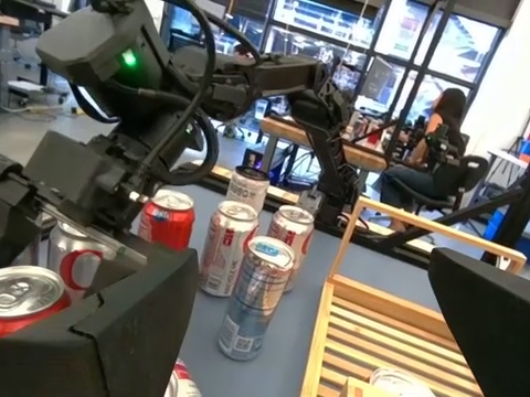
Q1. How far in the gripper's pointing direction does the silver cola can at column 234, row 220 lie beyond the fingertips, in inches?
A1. 12.8

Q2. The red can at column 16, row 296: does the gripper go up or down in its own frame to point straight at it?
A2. down

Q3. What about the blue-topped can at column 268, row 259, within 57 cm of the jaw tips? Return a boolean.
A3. True

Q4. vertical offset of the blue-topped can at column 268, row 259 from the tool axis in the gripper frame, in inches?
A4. down by 4.8

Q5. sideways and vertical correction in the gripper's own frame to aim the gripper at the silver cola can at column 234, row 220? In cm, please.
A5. left by 7.1; down by 12.2

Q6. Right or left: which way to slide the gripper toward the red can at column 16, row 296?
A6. left

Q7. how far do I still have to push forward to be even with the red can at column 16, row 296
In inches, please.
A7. 4.0

